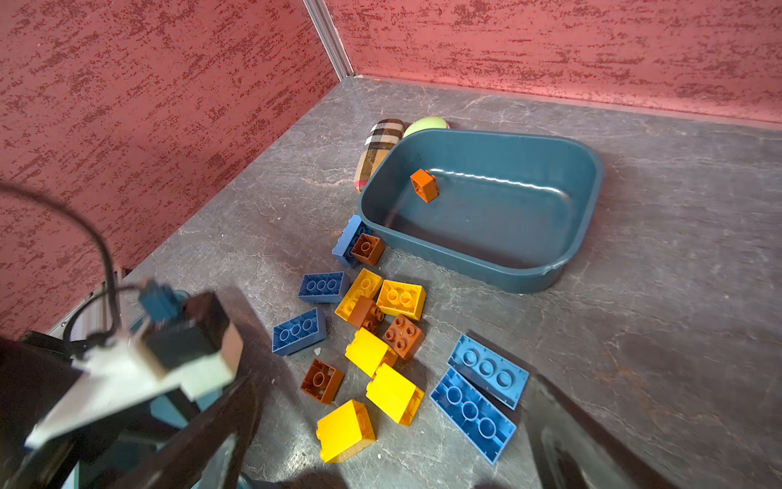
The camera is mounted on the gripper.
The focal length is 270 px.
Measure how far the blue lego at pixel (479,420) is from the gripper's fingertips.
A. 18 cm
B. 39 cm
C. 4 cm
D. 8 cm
A
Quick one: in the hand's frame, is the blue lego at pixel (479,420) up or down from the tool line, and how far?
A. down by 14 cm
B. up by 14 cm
A
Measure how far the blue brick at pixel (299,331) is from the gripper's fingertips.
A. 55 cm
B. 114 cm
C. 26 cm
C
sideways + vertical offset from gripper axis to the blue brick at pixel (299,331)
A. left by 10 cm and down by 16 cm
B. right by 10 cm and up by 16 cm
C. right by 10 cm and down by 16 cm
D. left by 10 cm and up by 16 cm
A
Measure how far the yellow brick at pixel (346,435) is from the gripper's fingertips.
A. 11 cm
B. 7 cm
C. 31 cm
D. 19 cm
D
